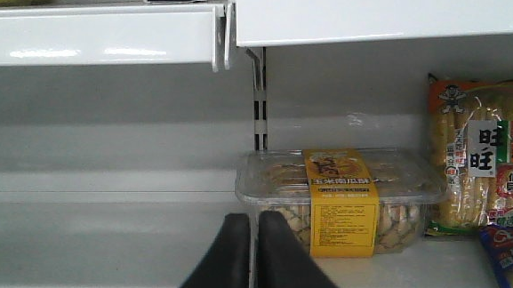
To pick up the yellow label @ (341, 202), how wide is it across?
I'd put it at 0.075 m.
